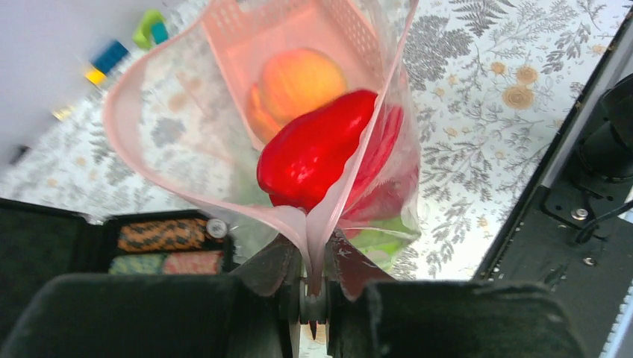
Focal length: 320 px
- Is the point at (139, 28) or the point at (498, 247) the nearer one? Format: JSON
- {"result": "point at (498, 247)"}
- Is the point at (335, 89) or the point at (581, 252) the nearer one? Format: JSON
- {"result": "point at (335, 89)"}
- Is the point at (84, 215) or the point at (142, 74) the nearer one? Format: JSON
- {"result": "point at (84, 215)"}
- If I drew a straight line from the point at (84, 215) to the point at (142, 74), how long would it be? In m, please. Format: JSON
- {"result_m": 0.275}
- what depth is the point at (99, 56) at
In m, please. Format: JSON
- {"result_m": 0.601}
